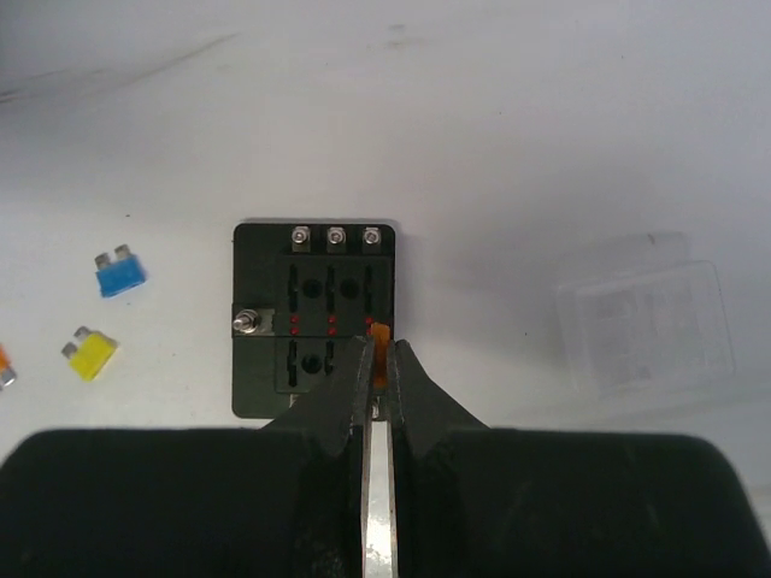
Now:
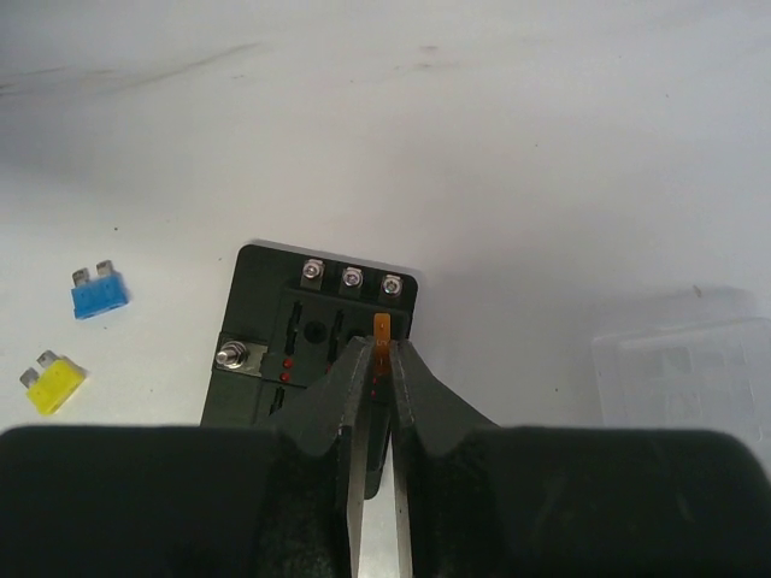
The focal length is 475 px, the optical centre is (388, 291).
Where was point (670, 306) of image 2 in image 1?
[625, 254]
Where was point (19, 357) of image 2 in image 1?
[58, 333]
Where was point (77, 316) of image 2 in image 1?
[103, 295]
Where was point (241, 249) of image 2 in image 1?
[236, 228]
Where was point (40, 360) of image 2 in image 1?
[76, 335]
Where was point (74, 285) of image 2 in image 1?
[97, 269]
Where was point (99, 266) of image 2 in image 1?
[117, 250]
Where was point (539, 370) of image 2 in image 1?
[509, 317]
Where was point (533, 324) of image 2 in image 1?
[502, 277]
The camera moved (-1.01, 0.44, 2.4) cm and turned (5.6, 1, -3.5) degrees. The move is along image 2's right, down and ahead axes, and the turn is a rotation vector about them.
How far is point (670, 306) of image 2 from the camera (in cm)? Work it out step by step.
In image 1: (625, 254)
Lens distortion: small
Corrected for the turn = (625, 254) rotated by (-5.6, -1, 3.5) degrees = (615, 315)
Disparity in x = 615 - 670 = -55 px
Pixels from centre = 615 - 388 = 227 px
Depth = (focal length * move right - pixels from centre * move ahead) / disparity = (475 * (-1.01) - 227 * 2.4) / (-55) = (-479.75 - 544.8) / (-55) = -1024.55 / (-55) = 18.6 cm
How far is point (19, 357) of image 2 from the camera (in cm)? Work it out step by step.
In image 1: (58, 333)
Lens distortion: small
Corrected for the turn = (58, 333) rotated by (-5.6, -1, 3.5) degrees = (38, 360)
Disparity in x = 38 - 19 = 19 px
Pixels from centre = 38 - 388 = -350 px
Depth = (focal length * move right - pixels from centre * move ahead) / disparity = (475 * (-1.01) - (-350) * 2.4) / 19 = (-479.75 - (-840)) / 19 = 360.25 / 19 = 19.0 cm
